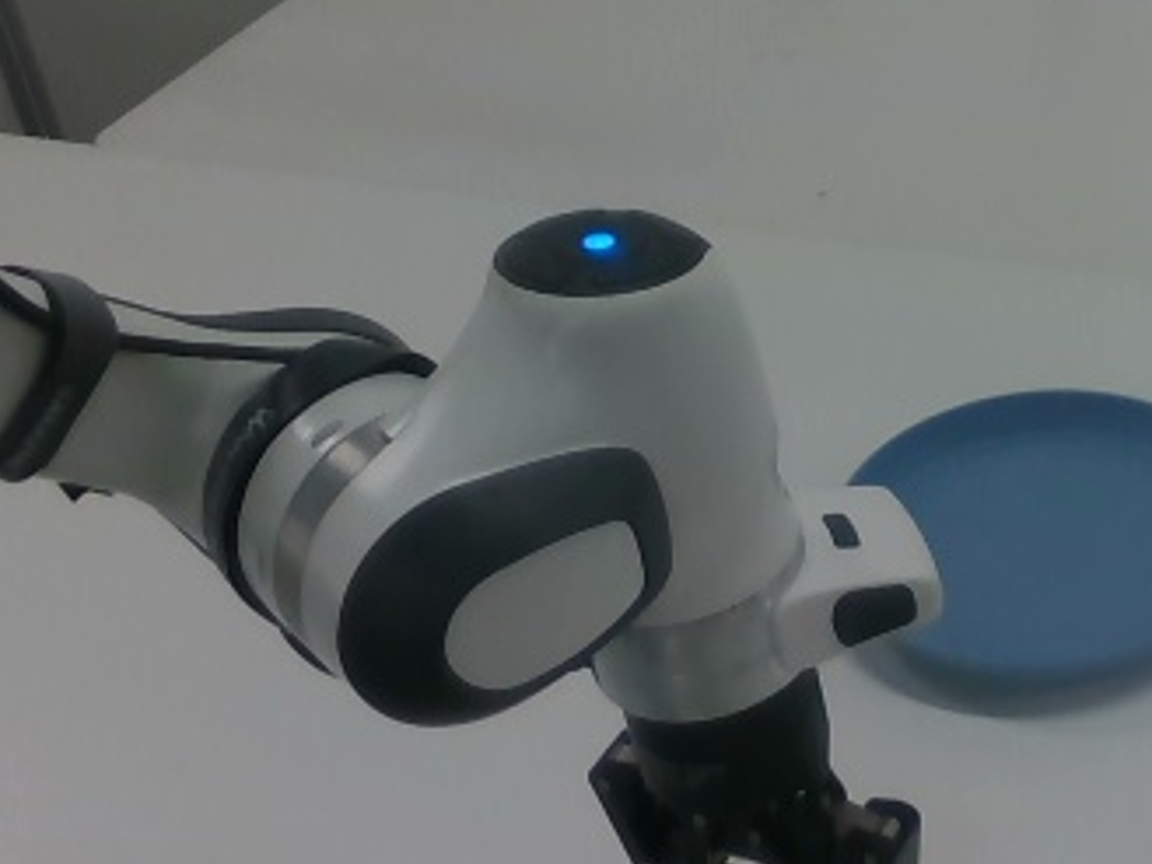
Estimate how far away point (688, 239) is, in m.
0.691
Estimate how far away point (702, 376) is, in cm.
68.3
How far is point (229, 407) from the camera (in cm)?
70.6
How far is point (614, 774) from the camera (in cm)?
85.0
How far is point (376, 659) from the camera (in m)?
0.644
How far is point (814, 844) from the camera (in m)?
0.809
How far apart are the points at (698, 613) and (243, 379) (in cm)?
17.2
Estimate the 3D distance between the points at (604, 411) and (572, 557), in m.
0.047
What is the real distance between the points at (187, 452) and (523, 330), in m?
0.133
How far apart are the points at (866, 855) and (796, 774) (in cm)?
4.1
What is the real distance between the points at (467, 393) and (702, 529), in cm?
9.7
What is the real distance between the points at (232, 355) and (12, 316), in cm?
8.5
